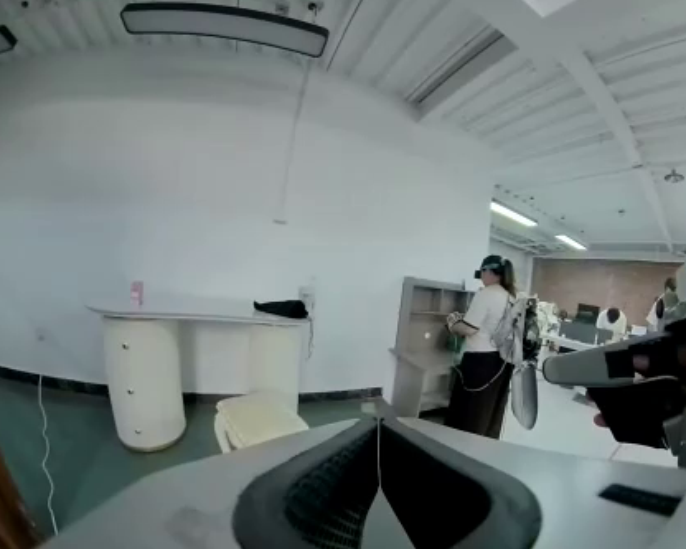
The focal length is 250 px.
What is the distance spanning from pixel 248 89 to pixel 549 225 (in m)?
4.731

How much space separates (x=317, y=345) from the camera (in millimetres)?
1717

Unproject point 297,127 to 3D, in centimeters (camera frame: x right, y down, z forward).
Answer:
(-33.2, -103.2, 164.4)

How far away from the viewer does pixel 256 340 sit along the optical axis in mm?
1179

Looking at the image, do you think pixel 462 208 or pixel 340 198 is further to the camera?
pixel 462 208

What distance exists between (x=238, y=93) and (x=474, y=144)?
2109mm

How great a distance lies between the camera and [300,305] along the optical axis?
1.222 metres

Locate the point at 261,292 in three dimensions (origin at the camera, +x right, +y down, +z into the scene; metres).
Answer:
(-0.530, 0.113, 1.594)

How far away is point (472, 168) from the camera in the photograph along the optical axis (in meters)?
2.147

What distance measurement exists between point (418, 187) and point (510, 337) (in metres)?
1.366

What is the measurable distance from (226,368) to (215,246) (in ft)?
2.590

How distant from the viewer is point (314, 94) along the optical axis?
1.670m

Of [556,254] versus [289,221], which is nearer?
[289,221]

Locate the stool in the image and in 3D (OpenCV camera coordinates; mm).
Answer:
(256, 416), at (-343, 534, 851)

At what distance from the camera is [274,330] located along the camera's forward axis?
116.2cm

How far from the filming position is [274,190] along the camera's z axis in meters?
1.611

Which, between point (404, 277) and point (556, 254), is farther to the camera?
point (556, 254)

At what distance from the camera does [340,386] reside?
1776 millimetres
